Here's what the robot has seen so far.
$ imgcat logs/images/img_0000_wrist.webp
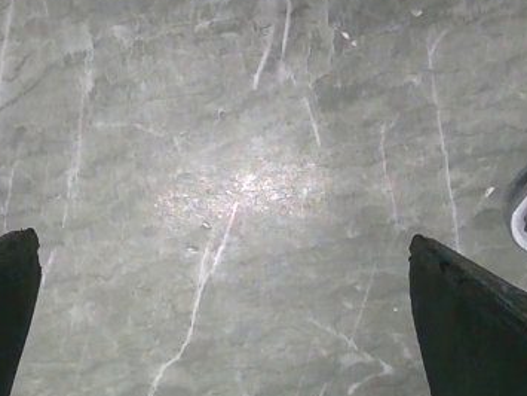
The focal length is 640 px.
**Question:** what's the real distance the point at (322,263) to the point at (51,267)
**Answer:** ~12.2 cm

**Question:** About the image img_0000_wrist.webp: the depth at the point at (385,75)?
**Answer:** ~24.0 cm

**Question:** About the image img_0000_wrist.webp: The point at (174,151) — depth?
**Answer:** ~26.0 cm

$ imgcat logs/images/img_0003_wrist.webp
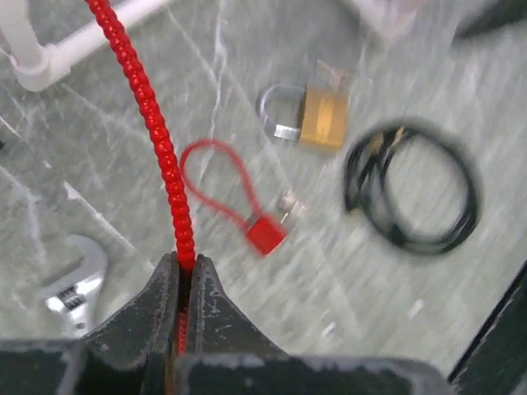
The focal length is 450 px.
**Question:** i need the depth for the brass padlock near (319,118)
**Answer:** ~50.7 cm

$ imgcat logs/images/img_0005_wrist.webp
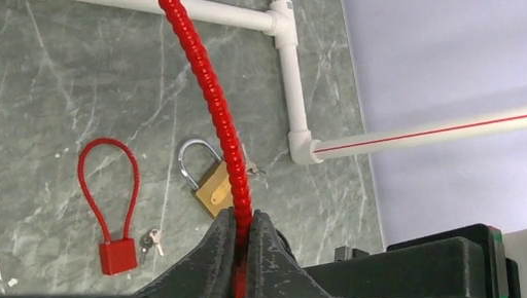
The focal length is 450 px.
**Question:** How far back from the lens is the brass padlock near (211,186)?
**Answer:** ~53.3 cm

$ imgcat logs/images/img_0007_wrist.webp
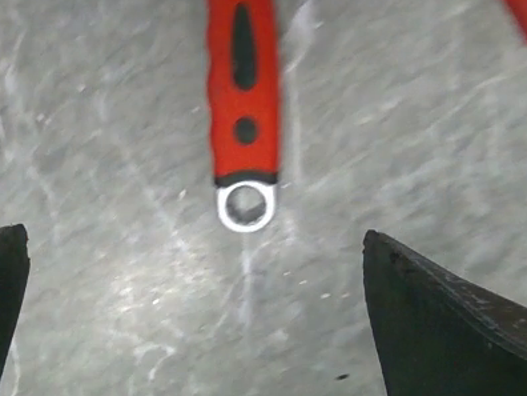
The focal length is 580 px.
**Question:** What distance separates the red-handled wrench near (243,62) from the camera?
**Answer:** ~27.4 cm

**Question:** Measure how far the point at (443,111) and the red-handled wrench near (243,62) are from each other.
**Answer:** ~11.0 cm

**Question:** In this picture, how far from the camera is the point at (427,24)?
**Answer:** ~29.2 cm

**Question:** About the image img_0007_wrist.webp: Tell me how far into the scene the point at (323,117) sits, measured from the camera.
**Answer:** ~30.1 cm

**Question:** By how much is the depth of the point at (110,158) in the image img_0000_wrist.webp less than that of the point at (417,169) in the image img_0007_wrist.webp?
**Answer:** 4.9 cm

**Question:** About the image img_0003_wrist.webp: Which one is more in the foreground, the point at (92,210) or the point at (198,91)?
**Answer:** the point at (92,210)

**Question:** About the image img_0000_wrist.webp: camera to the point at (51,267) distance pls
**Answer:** ~28.8 cm

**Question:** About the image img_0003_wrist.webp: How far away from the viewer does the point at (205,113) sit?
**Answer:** ~48.6 cm

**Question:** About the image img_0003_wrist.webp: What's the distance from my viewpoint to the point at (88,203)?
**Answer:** ~42.4 cm

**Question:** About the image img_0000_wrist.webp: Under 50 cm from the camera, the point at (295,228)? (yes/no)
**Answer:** yes

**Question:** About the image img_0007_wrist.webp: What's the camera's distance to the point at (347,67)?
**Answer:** ~29.5 cm

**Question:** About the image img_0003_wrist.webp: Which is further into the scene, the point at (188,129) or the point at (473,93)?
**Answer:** the point at (473,93)

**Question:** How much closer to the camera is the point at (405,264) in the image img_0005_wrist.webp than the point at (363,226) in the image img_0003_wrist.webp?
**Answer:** 35.2 cm

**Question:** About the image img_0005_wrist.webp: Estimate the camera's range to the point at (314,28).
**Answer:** ~73.8 cm

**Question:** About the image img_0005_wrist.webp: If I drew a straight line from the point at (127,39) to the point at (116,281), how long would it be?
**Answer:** ~26.3 cm

